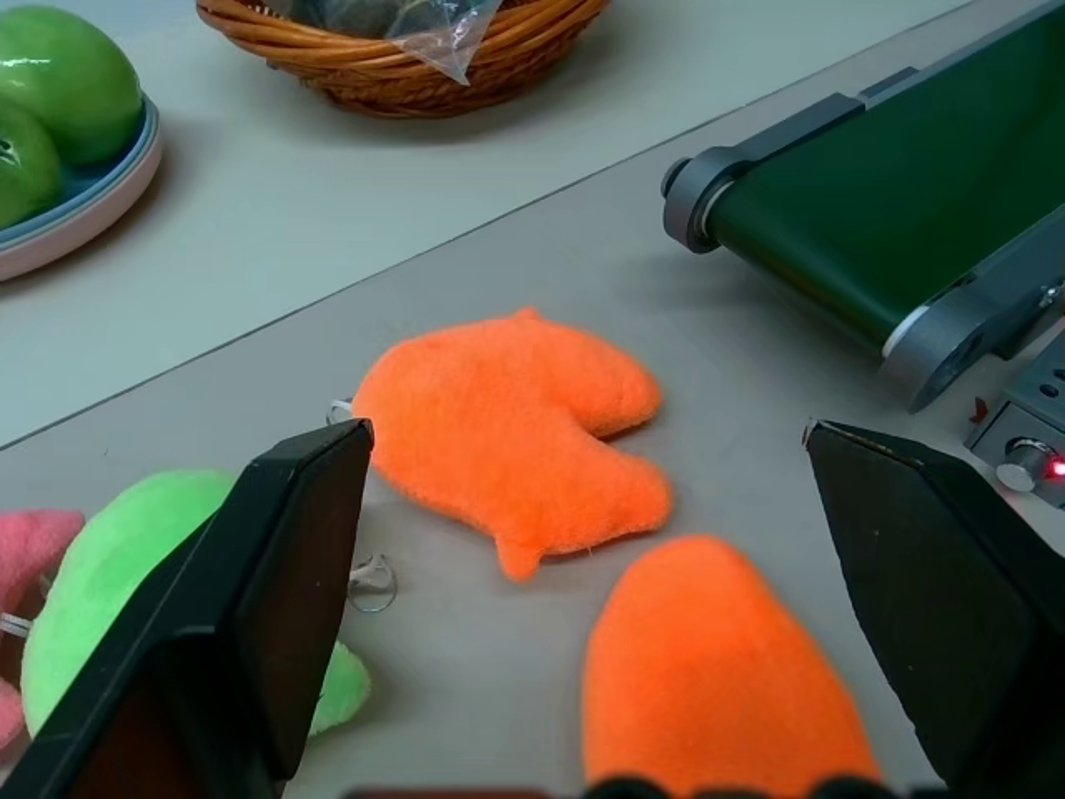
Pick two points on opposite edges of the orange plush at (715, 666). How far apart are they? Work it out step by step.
Real size ≈ 6.3 cm
Edge pixels: (584, 666), (831, 666)
Apparent size = 831 − 584 = 247 px
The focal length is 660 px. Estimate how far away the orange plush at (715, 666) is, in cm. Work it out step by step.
Distance from the camera = focal length × real size ÷ apparent size = 660 × 6.3 ÷ 247 = 16.8 cm
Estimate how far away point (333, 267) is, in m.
0.33
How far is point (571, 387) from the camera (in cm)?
23.0
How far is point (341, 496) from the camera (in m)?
0.09
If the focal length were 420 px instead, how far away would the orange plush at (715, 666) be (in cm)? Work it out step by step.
Distance from the camera = focal length × real size ÷ apparent size = 420 × 6.3 ÷ 247 = 10.7 cm
